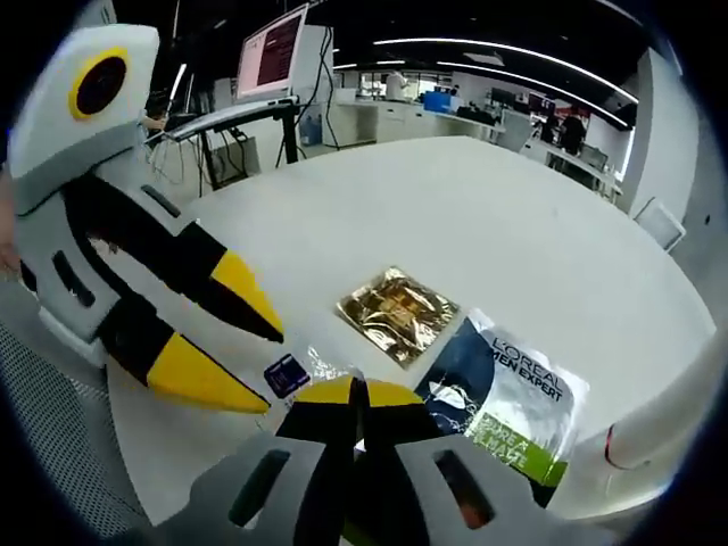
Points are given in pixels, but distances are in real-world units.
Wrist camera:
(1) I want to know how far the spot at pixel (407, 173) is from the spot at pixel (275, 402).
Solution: It comes to 0.381 metres.
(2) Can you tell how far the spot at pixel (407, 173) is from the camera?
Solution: It's about 0.379 metres away.
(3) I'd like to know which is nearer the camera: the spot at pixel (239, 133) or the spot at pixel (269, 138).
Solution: That's the spot at pixel (239, 133).
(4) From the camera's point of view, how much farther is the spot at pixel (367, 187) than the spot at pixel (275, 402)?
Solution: 0.211 metres farther.
